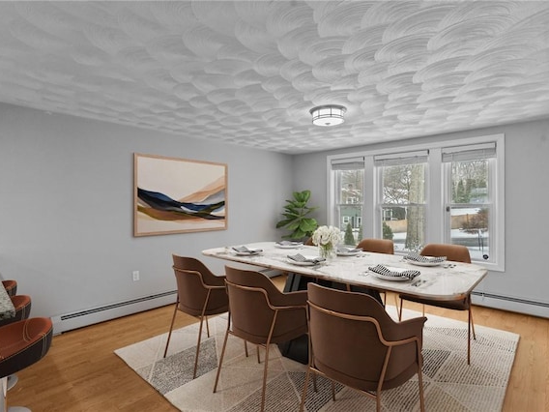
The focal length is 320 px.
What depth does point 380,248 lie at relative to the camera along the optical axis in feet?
11.5

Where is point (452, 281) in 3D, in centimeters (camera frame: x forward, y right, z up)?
(191, 108, -46)

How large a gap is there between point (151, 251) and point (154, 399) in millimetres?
2101

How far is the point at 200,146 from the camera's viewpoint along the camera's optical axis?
4462 millimetres

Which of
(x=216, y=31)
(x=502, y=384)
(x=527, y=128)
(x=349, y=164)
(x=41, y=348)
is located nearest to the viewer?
(x=41, y=348)

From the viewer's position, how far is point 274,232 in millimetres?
5668

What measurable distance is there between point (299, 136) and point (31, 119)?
3.01 metres

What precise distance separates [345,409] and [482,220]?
3214 millimetres

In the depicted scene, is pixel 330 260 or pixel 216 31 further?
pixel 330 260

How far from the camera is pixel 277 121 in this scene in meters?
3.60

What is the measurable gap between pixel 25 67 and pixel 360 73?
2.34 metres

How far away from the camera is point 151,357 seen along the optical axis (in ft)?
8.81

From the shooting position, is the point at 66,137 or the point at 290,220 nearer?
the point at 66,137

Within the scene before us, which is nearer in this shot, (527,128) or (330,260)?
(330,260)

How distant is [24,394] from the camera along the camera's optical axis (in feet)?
7.15

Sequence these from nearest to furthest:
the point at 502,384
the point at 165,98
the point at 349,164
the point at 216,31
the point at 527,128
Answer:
1. the point at 216,31
2. the point at 502,384
3. the point at 165,98
4. the point at 527,128
5. the point at 349,164

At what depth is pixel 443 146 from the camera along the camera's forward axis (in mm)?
4229

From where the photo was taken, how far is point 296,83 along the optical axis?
248 centimetres

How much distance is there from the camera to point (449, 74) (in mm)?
2342

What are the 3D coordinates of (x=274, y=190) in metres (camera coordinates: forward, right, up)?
(5.63, 0.01, 0.28)

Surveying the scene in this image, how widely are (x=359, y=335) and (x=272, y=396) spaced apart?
3.38ft

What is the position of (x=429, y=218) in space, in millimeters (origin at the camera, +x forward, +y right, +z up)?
(4389, 2159, -168)

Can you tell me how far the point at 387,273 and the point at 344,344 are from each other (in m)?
0.66
